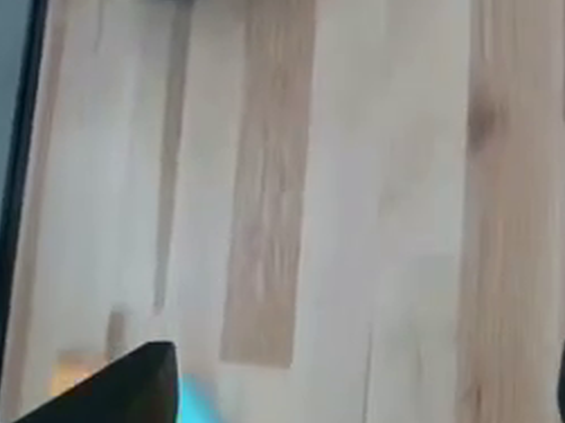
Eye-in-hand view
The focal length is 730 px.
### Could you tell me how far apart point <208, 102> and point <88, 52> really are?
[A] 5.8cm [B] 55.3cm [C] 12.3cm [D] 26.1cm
[C] 12.3cm

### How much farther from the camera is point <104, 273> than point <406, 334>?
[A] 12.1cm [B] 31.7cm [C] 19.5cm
[A] 12.1cm

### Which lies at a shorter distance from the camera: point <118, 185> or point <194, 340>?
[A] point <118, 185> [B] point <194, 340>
[B] point <194, 340>

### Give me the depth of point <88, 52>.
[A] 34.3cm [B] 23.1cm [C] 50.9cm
[C] 50.9cm

